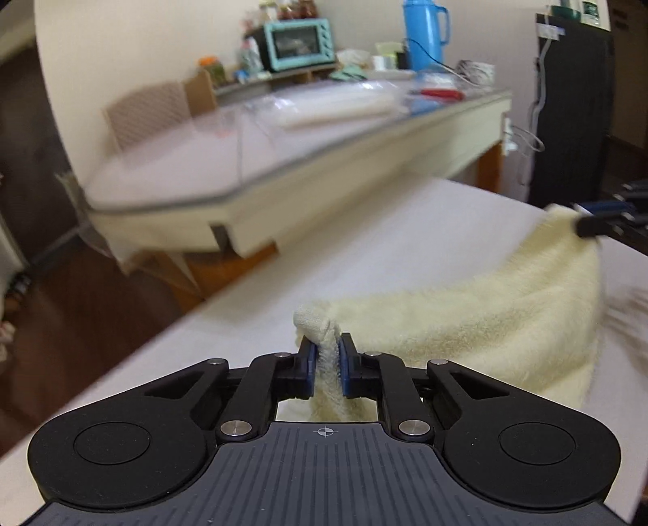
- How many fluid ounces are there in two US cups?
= There are 16 US fluid ounces in two US cups.
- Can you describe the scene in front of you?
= My black gripper is holding part of a pale yellow cloth above a white surface, and another gripper at the right appears to hold the other end. Behind it is a pale table with a clear covering and a few items on it. Further back are a teal oven-like appliance, a tall blue jug, a tall black cabinet-like object and a dark wooden floor.
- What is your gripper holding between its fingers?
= A pale yellow cloth is between my gripper's fingers.
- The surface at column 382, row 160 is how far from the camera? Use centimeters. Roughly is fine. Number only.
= 35
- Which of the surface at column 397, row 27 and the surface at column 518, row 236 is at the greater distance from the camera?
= surface at column 397, row 27
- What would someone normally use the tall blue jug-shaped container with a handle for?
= Holding and pouring drinks
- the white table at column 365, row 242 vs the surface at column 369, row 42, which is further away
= surface at column 369, row 42
